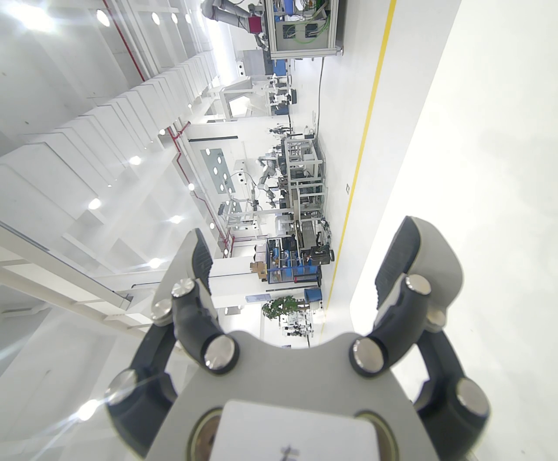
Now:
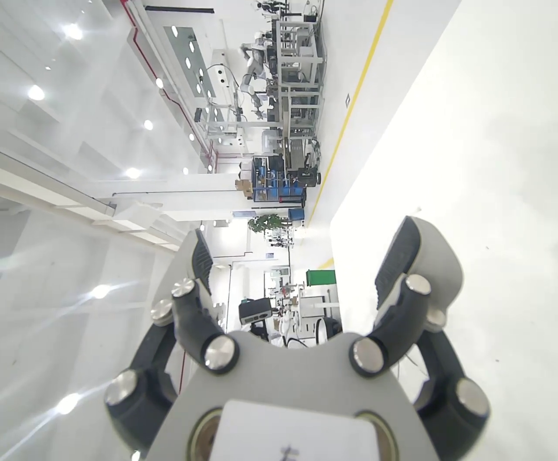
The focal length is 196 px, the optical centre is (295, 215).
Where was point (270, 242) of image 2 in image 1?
[286, 330]
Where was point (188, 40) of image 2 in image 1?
[217, 156]
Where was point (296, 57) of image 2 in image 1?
[301, 161]
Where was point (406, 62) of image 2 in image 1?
[389, 162]
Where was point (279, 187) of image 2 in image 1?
[293, 266]
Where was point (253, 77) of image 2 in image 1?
[268, 178]
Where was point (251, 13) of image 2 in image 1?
[265, 135]
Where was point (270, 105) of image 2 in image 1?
[281, 195]
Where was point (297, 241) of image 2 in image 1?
[316, 327]
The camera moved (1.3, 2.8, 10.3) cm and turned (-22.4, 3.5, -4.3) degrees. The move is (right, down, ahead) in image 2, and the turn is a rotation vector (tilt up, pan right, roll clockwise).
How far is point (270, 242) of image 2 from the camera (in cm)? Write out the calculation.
Same point in image 1: (286, 330)
Lens distortion: small
With the camera's turn undone = (286, 330) rotated by (22.4, -3.5, 4.3) degrees = (271, 242)
Parallax in x = 271 - 270 = 1 px, too small to triangulate
Depth by eye ≈ 655.9 cm
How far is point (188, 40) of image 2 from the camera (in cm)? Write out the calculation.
Same point in image 1: (217, 156)
Lens distortion: small
With the camera's turn undone = (217, 156) rotated by (22.4, -3.5, 4.3) degrees = (191, 43)
Parallax in x = 191 - 188 = 3 px, too small to triangulate
Depth by eye ≈ 504.8 cm
